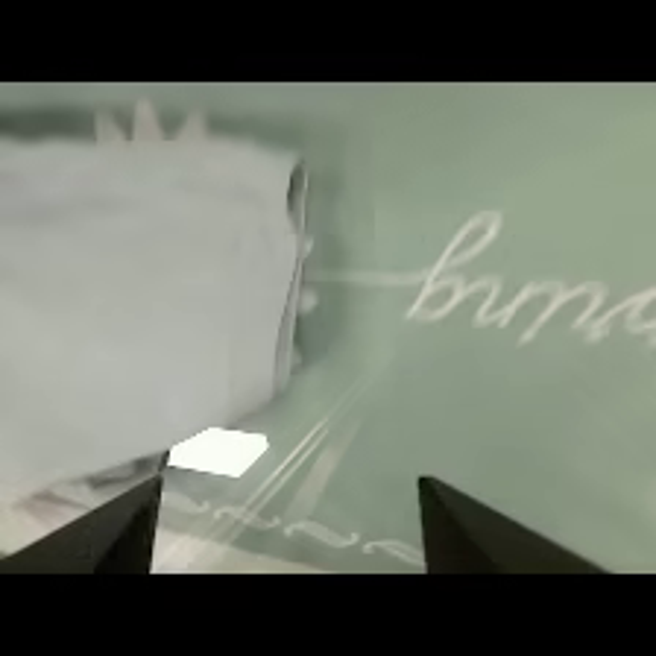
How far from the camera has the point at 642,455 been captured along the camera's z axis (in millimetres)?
222

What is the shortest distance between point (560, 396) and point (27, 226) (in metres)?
0.23

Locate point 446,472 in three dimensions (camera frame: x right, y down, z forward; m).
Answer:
(0.062, 0.042, 0.257)

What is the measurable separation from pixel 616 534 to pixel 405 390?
0.289 ft

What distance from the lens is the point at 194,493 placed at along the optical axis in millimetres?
323

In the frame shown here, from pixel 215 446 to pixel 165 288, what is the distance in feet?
0.25

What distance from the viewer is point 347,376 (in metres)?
0.26

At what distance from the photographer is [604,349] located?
215 mm

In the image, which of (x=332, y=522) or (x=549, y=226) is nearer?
(x=549, y=226)

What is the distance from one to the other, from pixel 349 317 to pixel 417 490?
7.5 centimetres

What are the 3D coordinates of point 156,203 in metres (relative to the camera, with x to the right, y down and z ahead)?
(-0.050, -0.063, 0.262)

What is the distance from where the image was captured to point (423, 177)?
0.22m

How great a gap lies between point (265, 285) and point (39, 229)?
107 millimetres

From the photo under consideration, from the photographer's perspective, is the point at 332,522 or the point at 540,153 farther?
the point at 332,522

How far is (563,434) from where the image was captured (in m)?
0.23

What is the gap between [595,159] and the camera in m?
0.20

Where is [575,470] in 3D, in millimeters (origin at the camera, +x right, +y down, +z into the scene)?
(101, 37, 234)

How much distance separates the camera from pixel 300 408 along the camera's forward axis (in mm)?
275

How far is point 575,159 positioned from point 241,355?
13.9 centimetres

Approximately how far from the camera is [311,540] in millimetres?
301

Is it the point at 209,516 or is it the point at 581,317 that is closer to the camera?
the point at 581,317
